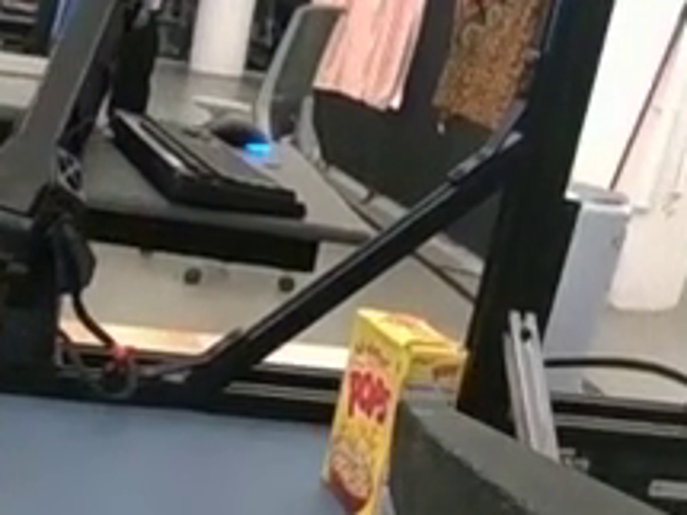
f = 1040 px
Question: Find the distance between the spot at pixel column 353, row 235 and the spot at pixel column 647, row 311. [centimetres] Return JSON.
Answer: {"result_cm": 352.1}

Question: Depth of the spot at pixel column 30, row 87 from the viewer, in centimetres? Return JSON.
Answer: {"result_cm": 122.7}

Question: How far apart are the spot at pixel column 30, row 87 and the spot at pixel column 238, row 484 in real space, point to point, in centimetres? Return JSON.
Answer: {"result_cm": 72.5}

